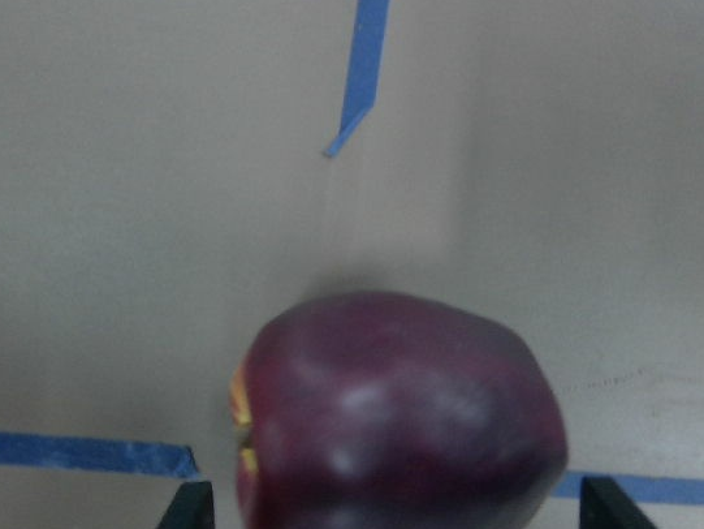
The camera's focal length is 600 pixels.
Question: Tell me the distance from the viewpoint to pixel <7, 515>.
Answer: 179 mm

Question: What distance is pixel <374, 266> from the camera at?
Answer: 195 mm

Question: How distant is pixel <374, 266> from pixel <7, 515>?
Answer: 135 mm

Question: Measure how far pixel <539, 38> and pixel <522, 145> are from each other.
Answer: 35 mm

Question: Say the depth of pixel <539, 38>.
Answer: 201 mm

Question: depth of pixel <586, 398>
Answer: 212 mm

